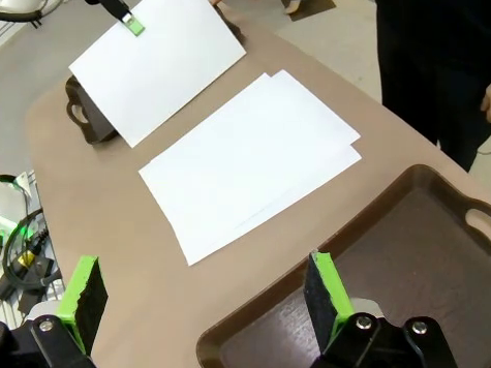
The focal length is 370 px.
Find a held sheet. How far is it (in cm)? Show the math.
Position in the image: (160, 61)
Edges: (98, 107), (214, 10)
Size in the image = √((214 − 98)² + (107 − 10)²) = 151 px
True size ≈ 29.3 cm
Depth = focal length × true size ÷ size in the image = 370 × 29.3 ÷ 151 = 71.8 cm
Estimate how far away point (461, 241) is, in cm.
38.1
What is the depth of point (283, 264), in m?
0.474
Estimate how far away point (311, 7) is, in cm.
208.3
